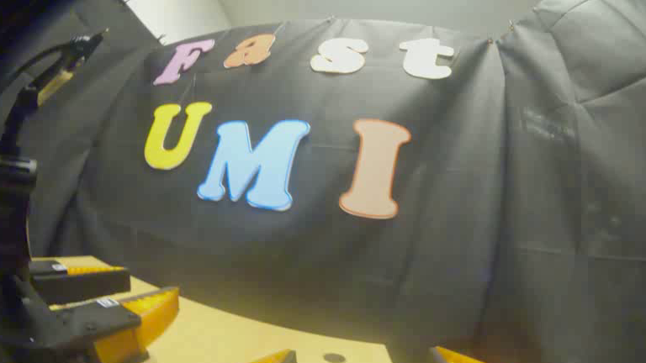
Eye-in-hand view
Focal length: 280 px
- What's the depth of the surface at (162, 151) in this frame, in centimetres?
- 94 cm.
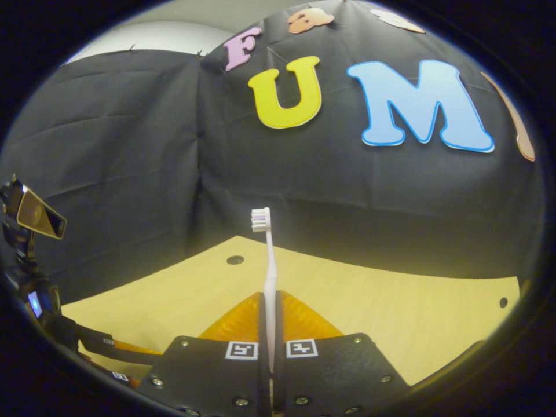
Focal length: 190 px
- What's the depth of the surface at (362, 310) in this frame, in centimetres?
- 30 cm.
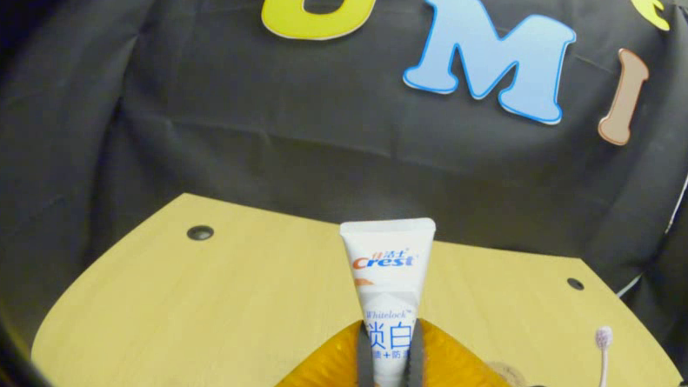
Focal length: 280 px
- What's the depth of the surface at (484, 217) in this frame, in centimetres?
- 69 cm.
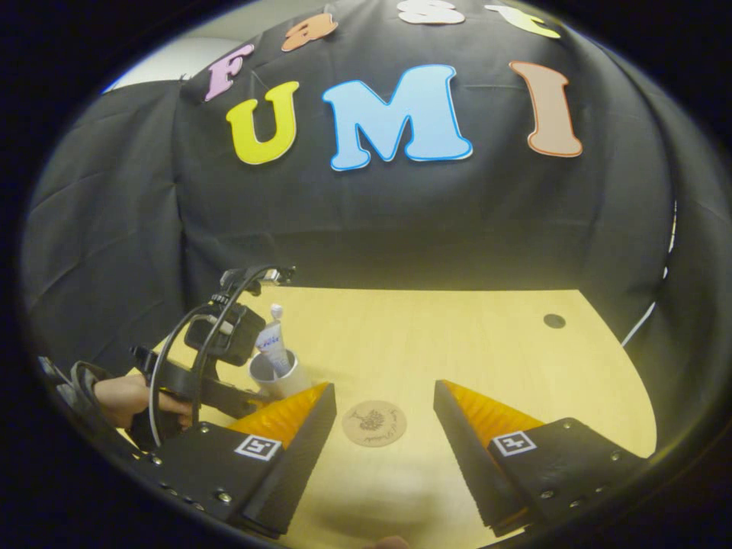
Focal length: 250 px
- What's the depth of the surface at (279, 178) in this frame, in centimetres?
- 67 cm.
